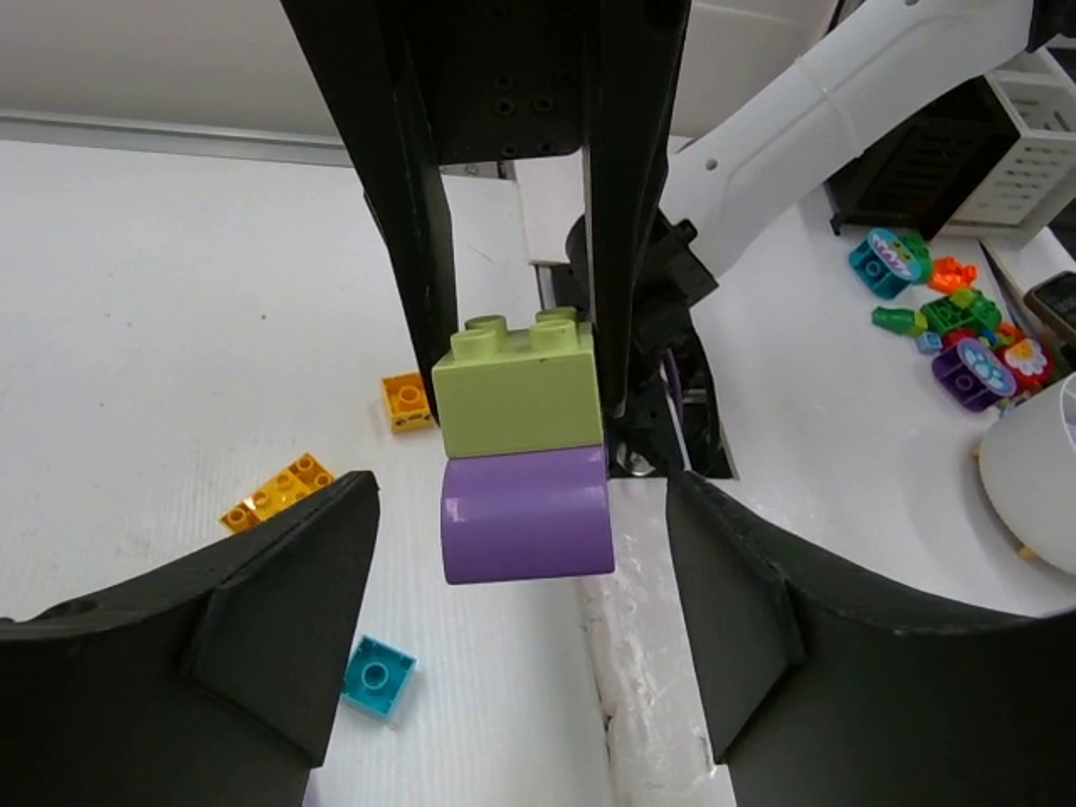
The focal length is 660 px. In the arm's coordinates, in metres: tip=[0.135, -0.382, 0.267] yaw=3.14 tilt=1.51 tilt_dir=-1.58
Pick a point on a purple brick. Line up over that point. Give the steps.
Purple brick: pixel (523, 513)
Spot straight below the gripper: (516, 484)
Gap right in the image ≈ -0.001 m
Gap up in the image ≈ -0.018 m
Image right, in the arm's axes = (cos(yaw), sin(yaw)) = (cos(3.14), sin(3.14)) = (-1.000, 0.002)
Image up, in the arm's axes = (-sin(yaw), cos(yaw)) = (-0.002, -1.000)
Move = gap right × image right + gap up × image up = -0.001 × (-1.000, 0.002) + (-0.018) × (-0.002, -1.000) = (0.001, 0.018) m
New position = tip + move = (0.135, -0.382) + (0.001, 0.018) = (0.136, -0.364) m
Length of the move = √(0.001² + 0.018²) = 0.018 m
Lined up to begin with (within 0.02 m)? 0.018 < 0.02, so yes
